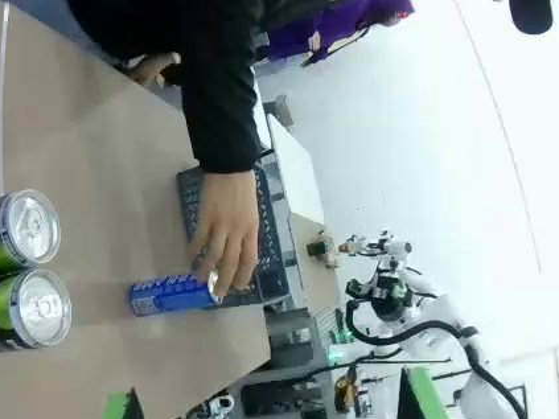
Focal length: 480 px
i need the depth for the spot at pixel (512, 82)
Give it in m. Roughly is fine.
3.95 m.

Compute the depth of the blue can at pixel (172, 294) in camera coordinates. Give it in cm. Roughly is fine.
64 cm.

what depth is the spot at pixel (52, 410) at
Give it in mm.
Roughly 451 mm from the viewpoint.

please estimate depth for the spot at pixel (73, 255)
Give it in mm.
The spot at pixel (73, 255) sits about 563 mm away.

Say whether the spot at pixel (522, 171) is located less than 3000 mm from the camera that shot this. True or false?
false

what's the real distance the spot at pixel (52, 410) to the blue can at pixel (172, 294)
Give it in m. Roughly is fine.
approx 0.24 m

